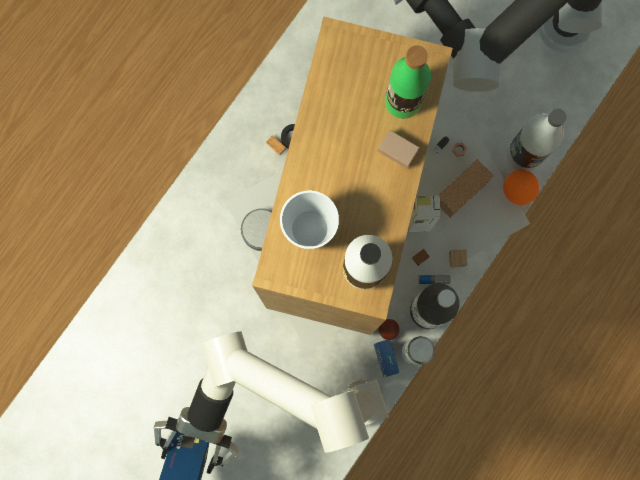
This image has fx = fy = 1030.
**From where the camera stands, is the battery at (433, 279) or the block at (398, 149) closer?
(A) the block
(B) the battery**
A

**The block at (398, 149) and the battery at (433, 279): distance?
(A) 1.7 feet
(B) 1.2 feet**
A

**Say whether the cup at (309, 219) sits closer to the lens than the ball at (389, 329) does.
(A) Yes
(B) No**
A

